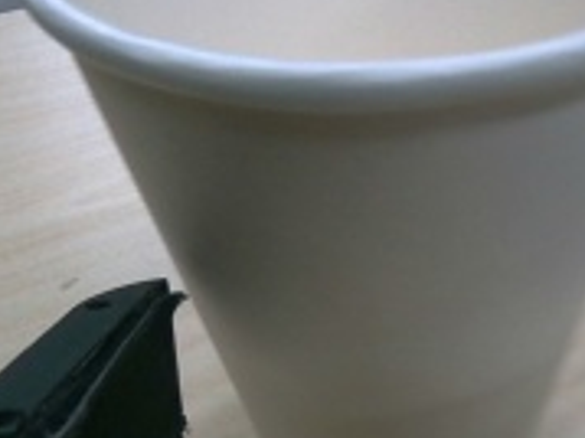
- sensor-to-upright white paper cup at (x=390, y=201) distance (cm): 7
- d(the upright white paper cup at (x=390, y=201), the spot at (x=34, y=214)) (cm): 18
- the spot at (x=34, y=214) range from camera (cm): 22
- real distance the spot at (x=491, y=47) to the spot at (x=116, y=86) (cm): 8
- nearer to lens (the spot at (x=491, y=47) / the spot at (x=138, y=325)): spot at (x=138, y=325)
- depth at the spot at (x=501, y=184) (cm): 7
